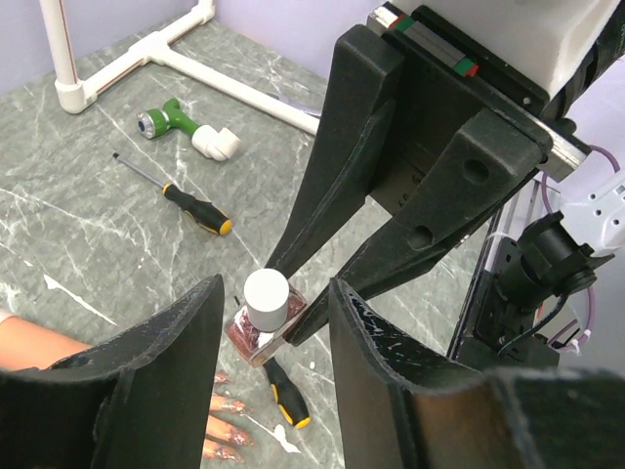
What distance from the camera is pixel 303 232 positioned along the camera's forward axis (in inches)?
6.81

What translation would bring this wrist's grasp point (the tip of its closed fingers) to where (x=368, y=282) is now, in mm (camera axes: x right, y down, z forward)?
(34, 0, 14)

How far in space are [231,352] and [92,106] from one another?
43.1 centimetres

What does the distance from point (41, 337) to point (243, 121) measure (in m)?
0.44

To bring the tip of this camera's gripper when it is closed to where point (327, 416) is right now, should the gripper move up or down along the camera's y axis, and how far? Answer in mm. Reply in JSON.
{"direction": "down", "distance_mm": 170}

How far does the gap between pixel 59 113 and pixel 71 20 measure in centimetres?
16.7

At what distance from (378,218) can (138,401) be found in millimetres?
577

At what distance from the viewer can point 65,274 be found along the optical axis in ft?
1.48

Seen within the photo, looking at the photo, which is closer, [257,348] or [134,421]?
[134,421]

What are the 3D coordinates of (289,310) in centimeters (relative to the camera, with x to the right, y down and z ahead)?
(-0.9, 3.1, 17.2)

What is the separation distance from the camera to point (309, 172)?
0.539 feet

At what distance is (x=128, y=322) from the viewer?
0.44 meters

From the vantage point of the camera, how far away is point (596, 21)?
109mm

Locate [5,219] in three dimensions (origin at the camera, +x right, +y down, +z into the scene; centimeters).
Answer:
(-35.6, -1.8, 46.9)

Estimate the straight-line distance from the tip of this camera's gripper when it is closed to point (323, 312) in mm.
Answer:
34

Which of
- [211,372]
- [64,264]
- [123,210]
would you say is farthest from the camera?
[123,210]

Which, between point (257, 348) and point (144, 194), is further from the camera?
point (144, 194)

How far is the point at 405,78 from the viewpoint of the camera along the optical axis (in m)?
0.14

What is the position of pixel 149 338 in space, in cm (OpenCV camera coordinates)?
(-3.5, 2.2, 8.8)

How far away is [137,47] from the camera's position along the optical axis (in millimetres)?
678

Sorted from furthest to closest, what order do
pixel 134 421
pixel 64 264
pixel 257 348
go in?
pixel 64 264
pixel 257 348
pixel 134 421

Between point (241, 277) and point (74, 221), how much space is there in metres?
0.21

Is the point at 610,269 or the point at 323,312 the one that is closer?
the point at 323,312

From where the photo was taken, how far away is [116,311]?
44.2 cm

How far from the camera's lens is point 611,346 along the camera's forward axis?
59.1 cm

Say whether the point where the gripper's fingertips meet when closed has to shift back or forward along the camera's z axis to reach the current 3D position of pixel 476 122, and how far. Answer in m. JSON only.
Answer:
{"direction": "back", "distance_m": 0.030}

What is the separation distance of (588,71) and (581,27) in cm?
7.5
